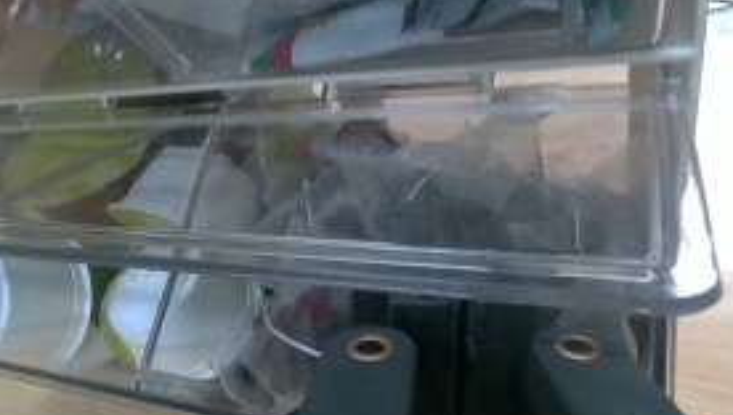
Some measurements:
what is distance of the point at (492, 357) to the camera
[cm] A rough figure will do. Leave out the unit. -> 8
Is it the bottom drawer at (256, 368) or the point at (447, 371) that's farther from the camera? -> bottom drawer at (256, 368)
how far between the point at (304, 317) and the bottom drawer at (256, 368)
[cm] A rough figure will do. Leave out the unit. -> 4
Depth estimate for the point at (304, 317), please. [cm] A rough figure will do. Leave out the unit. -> 14
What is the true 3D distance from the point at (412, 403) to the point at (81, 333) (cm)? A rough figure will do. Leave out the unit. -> 21
